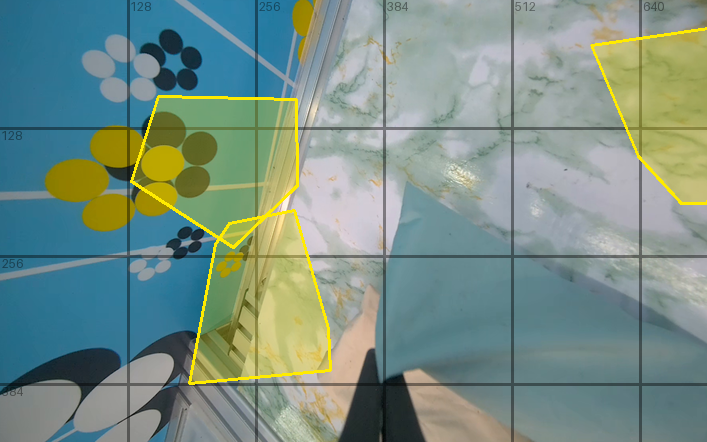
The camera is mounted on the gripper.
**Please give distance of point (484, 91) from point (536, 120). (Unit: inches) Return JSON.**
{"value_in": 1.3}

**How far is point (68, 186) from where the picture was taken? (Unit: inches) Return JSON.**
{"value_in": 7.3}

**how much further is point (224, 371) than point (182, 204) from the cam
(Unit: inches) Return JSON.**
{"value_in": 2.1}

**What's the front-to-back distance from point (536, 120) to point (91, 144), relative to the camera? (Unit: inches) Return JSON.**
{"value_in": 1.8}

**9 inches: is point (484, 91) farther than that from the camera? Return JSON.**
{"value": false}

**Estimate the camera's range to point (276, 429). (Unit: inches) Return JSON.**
{"value_in": 10.6}

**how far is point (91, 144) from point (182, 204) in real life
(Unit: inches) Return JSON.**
{"value_in": 2.9}

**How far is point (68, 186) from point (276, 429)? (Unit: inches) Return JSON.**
{"value_in": 9.8}

